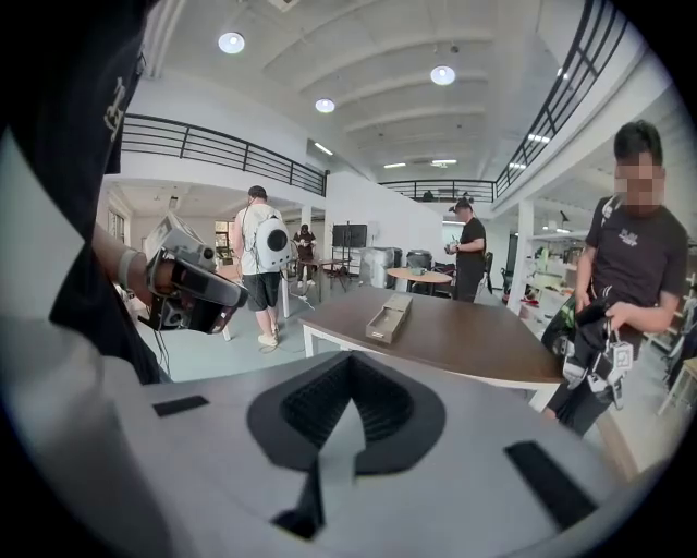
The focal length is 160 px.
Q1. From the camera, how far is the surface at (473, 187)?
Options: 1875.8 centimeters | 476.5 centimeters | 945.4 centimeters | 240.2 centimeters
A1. 476.5 centimeters

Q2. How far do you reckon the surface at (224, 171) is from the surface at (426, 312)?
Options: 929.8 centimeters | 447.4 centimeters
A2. 447.4 centimeters

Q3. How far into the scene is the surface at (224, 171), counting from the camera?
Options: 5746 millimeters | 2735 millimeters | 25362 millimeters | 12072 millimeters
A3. 2735 millimeters

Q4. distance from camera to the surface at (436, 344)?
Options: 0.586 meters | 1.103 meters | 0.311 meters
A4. 0.586 meters

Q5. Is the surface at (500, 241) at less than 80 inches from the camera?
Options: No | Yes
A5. No

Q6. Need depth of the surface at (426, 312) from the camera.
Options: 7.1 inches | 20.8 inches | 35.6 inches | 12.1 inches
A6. 35.6 inches

